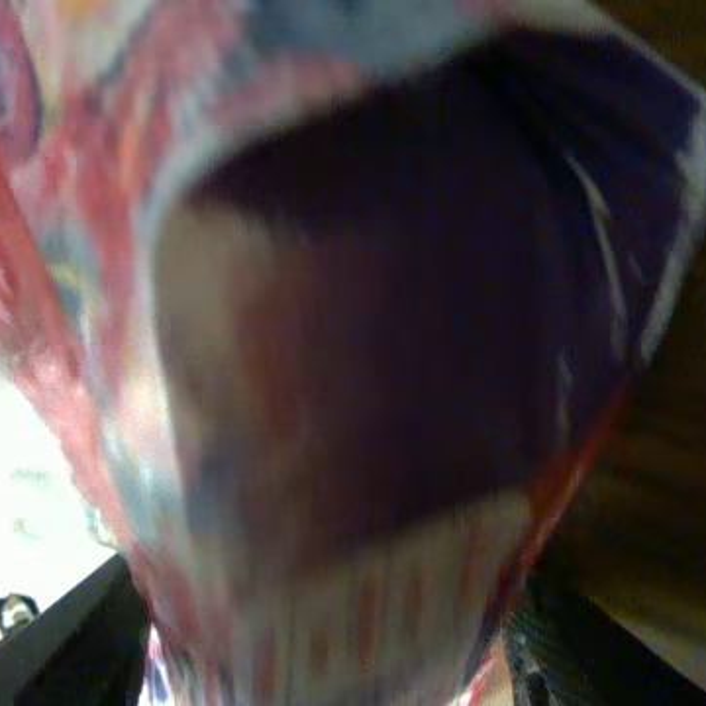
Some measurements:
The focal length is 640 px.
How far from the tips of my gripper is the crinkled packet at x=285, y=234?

5.4 centimetres

